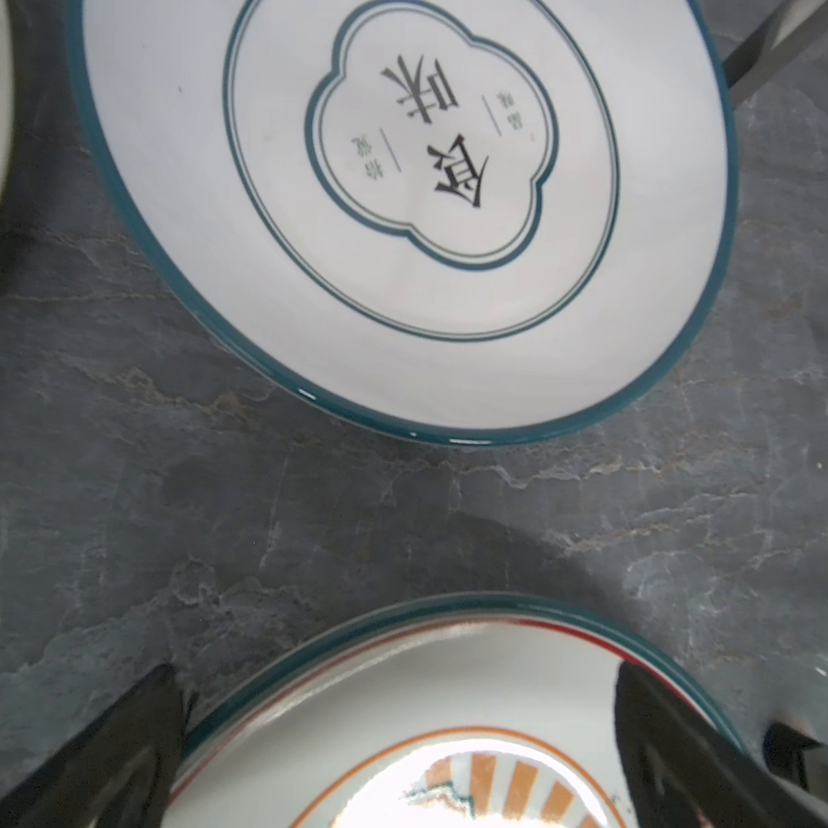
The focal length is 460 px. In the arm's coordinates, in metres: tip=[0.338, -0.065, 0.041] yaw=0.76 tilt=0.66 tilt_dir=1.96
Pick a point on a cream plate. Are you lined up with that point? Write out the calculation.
Cream plate: at (435, 717)
Going straight down, the gripper lands at: (376, 654)
Offset right in the image: about 0.017 m
Offset up in the image: about -0.017 m
Image right, in the arm's axes = (cos(yaw), sin(yaw)) = (cos(0.76), sin(0.76)) = (0.725, 0.689)
Image up, in the arm's axes = (-sin(yaw), cos(yaw)) = (-0.689, 0.725)
Move = offset right * image right + offset up * image up = 0.017 * (0.725, 0.689) + (-0.017) * (-0.689, 0.725) = (0.024, -0.001) m
New position = tip + move = (0.338, -0.065) + (0.024, -0.001) = (0.362, -0.066) m
Distance to move = sqrt(0.024^2 + (-0.001)^2) = 0.024 m
Lined up (within 0.02 m)? 0.024 >= 0.02, so no
